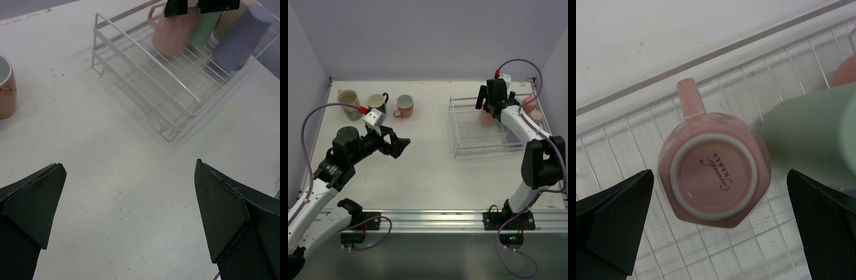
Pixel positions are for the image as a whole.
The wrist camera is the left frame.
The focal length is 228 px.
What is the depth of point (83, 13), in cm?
60.1
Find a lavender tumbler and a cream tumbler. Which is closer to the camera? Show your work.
Lavender tumbler: pixel (243, 38), depth: about 49.7 cm
Cream tumbler: pixel (231, 20), depth: about 55.9 cm
Comparison: 49.7 < 55.9
Answer: lavender tumbler
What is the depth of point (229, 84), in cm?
60.9
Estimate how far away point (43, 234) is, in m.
0.120
